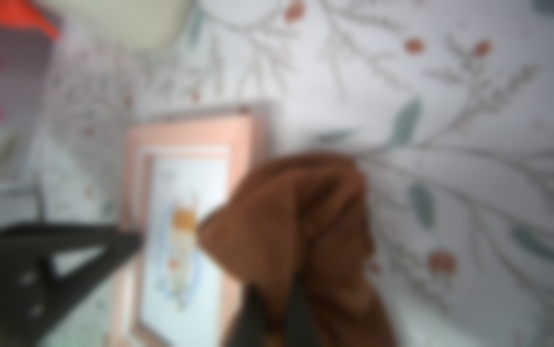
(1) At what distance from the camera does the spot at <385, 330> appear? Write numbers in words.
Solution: Ninety-eight millimetres.
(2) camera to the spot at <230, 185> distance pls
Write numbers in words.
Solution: One hundred thirty-five millimetres.
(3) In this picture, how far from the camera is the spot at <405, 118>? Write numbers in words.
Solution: One hundred five millimetres.
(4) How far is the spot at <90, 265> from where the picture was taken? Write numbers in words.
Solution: One hundred fifty-one millimetres.
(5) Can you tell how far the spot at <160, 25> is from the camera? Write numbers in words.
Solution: One hundred seventy millimetres.
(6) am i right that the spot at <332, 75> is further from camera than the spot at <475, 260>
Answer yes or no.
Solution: Yes.
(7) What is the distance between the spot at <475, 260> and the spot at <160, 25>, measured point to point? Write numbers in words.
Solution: Two hundred sixty-three millimetres.
